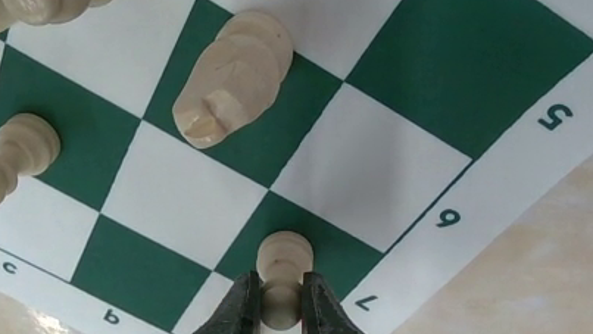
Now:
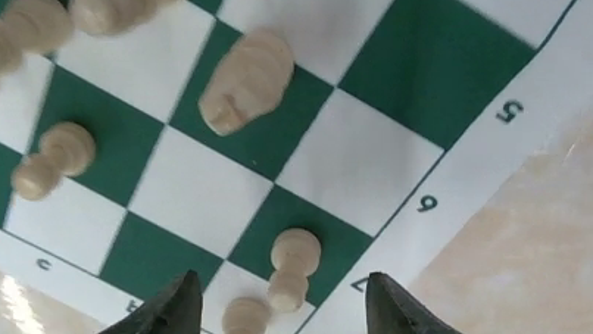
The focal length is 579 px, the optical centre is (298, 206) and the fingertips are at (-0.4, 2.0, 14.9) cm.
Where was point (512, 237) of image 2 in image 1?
[546, 257]
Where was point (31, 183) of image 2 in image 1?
out of view
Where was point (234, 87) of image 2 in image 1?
[215, 89]
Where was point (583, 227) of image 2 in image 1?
out of view
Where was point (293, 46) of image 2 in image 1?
[293, 30]
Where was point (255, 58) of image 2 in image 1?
[244, 49]
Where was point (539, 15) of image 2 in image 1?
out of view
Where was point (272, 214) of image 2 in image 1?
[266, 222]
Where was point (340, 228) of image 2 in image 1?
[345, 242]
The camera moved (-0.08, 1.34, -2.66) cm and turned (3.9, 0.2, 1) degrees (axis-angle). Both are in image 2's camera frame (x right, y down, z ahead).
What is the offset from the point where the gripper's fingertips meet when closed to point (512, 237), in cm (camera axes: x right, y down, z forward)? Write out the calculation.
Same point in image 1: (546, 257)
Lens distortion: small
With the camera's turn undone = (546, 257) rotated by (-3.9, -0.2, -1) degrees = (547, 293)
Disparity in y = 293 - 237 = 56 px
Pixels from centre = 293 - 206 = 87 px
Depth = (focal length * move down - pixels from centre * move ahead) / disparity = (579 * 1.34 - 87 * (-2.66)) / 56 = (775.86 - (-231.42)) / 56 = 1007.28 / 56 = 18.0 cm
Right of the camera = (x - centre x) * depth / focal length = (512 - 298) * 18.0 / 579 = 6.7 cm
Down from the camera = (y - centre y) * depth / focal length = (237 - 206) * 18.0 / 579 = 1.0 cm
Offset = (right, down, depth) - fingertips = (6.7, 1.0, 18.0) - (-0.4, 2.0, 14.9) = (7.1, -1.0, 3.1) cm
Is that point where the fingertips would close? no
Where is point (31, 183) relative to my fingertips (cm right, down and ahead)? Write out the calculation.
Same point in image 1: out of view, so can't triangulate
Depth by eye ~ 16.0 cm
Right of the camera = (x - centre x) * depth / focal length = (31 - 298) * 16.0 / 579 = -7.4 cm
Down from the camera = (y - centre y) * depth / focal length = (183 - 206) * 16.0 / 579 = -0.6 cm
Offset = (right, down, depth) - fingertips = (-7.4, -0.6, 16.0) - (-0.4, 2.0, 14.9) = (-7.0, -2.6, 1.1) cm
Is that point where the fingertips would close? no
